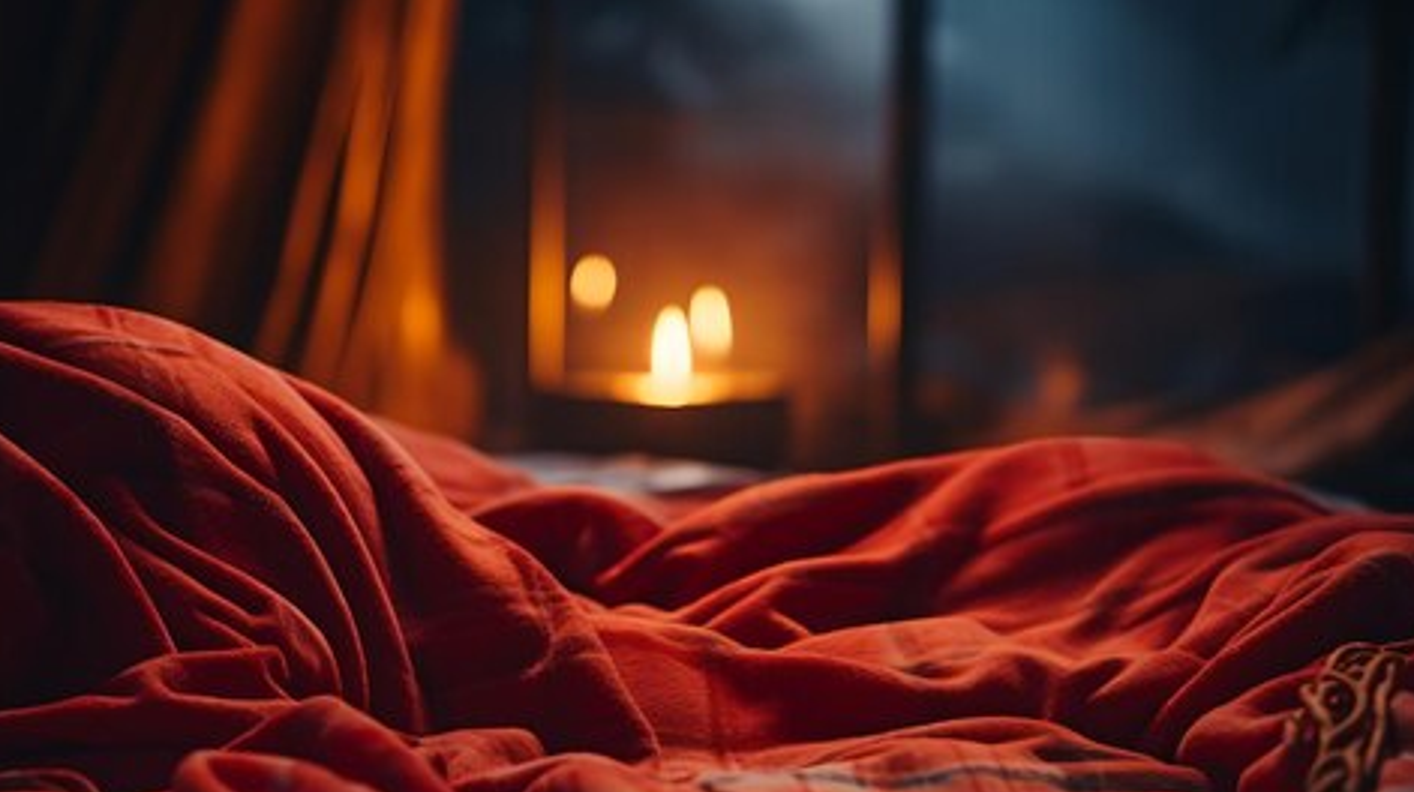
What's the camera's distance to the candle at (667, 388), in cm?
139.1 cm.
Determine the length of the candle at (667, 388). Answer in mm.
120 mm.
